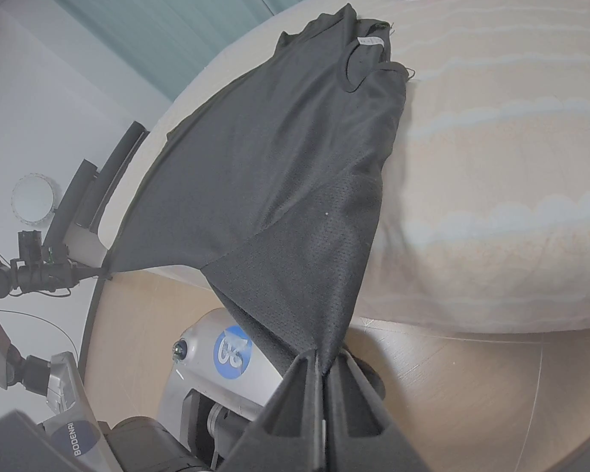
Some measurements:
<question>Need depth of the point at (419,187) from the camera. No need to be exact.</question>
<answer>118 millimetres.</answer>
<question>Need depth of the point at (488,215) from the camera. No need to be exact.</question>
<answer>92 millimetres.</answer>
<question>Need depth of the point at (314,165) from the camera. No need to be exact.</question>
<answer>168 millimetres.</answer>
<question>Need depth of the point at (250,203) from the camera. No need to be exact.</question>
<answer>201 millimetres.</answer>
